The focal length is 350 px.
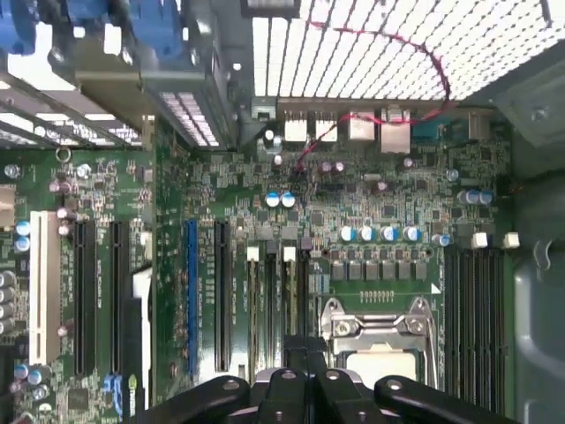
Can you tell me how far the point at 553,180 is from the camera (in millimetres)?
194

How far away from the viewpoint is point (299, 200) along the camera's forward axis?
0.715ft

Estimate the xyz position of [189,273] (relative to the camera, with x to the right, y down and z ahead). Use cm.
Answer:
(-5.4, 3.3, 20.7)

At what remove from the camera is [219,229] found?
0.210 meters

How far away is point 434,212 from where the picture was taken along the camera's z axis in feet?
0.729

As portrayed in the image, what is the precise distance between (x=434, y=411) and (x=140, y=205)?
0.603 ft

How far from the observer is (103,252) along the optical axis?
210mm

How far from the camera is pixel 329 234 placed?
0.218 metres

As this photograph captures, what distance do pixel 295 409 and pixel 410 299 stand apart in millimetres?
152

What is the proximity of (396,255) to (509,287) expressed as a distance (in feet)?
0.259

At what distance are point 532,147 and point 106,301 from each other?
27.2 cm

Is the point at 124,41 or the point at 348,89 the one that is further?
the point at 348,89

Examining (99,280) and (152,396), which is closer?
(152,396)

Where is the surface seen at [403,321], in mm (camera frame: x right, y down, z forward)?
(76, 65, 216)

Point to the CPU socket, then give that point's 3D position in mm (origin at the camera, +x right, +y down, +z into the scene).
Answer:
(375, 341), at (58, 76, 212)

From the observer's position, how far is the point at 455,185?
22.4 cm

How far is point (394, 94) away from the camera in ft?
0.582
